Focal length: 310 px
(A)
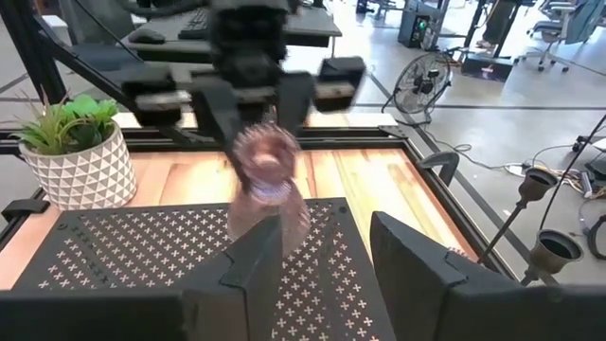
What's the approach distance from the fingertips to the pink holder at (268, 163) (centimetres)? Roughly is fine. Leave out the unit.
8
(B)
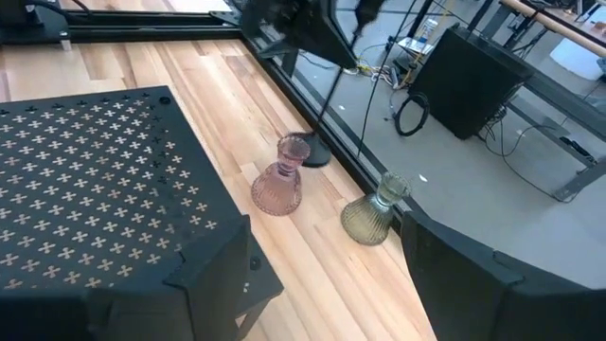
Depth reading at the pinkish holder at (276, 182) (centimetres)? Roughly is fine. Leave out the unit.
39
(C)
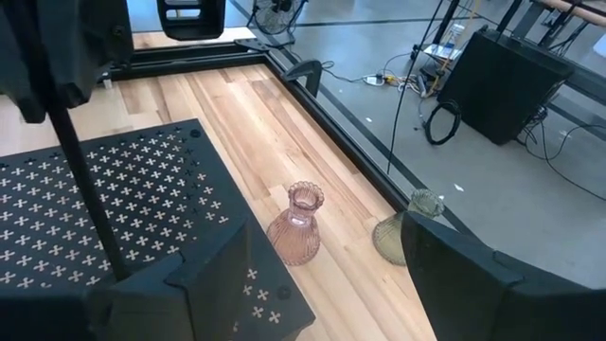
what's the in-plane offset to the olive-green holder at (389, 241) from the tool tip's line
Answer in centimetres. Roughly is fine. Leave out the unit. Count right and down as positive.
10, 16
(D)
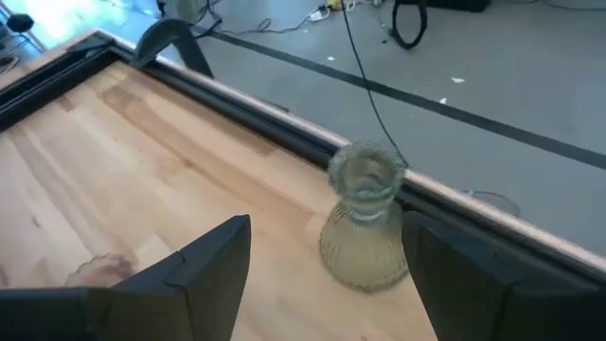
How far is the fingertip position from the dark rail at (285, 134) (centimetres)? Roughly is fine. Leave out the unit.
19
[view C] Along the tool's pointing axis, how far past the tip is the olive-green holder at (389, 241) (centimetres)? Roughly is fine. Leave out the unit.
24
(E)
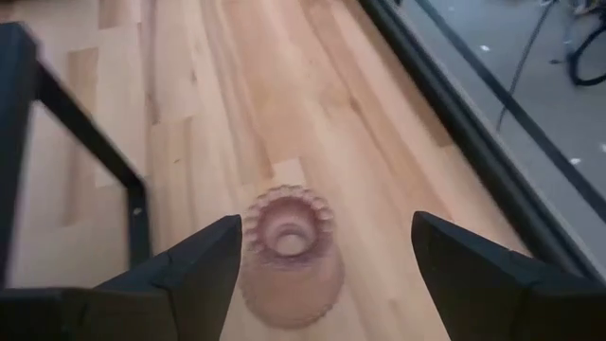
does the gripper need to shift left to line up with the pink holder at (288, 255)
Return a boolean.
True
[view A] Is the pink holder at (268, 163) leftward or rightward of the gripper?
left
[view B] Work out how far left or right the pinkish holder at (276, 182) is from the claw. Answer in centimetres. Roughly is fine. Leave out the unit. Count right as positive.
-4
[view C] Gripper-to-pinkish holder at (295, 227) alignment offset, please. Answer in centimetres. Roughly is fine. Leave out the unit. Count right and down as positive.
-2, 13
